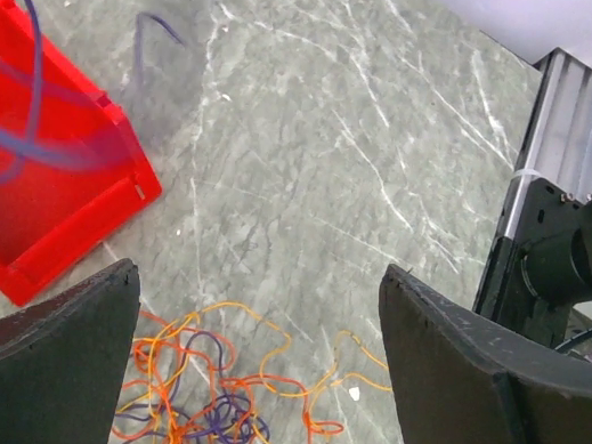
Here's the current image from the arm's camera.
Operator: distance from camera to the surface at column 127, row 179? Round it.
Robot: around 0.33m
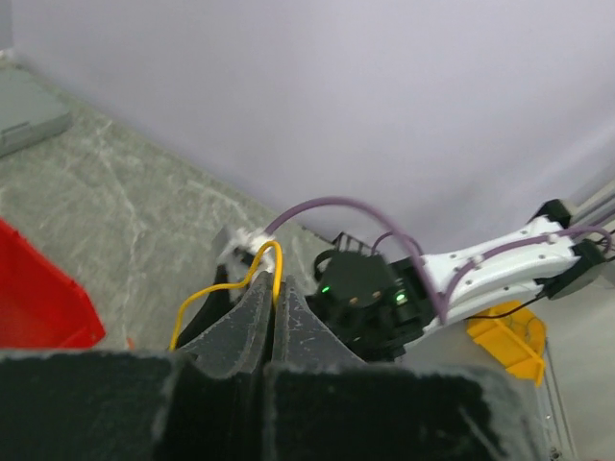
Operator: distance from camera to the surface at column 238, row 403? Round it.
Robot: around 0.05m
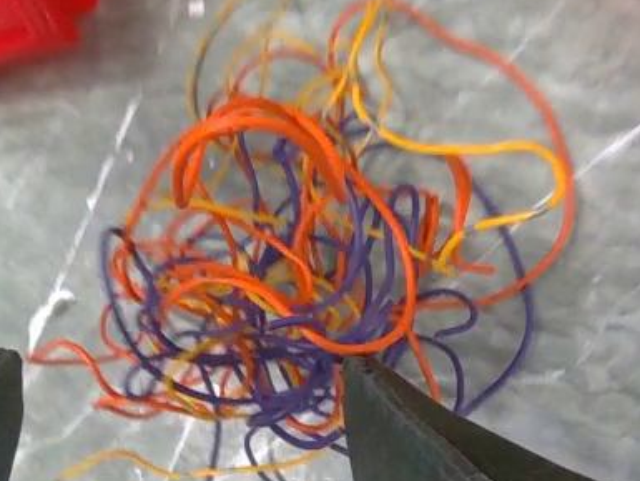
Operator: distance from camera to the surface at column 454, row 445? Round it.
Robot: around 0.10m
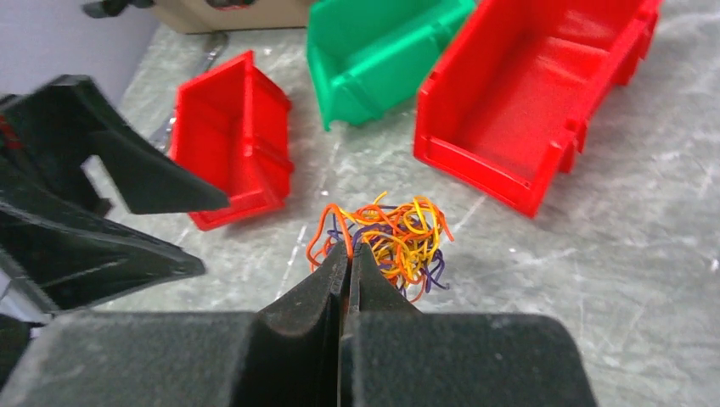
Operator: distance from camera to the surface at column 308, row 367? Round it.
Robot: around 0.05m
